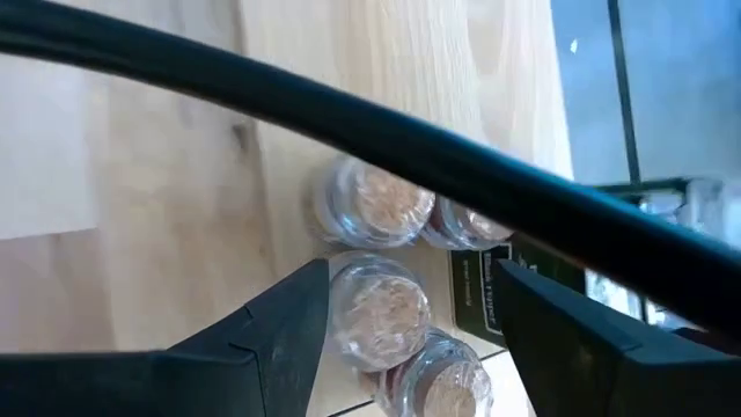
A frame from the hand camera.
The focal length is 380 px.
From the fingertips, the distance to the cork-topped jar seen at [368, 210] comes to 1.2 in.
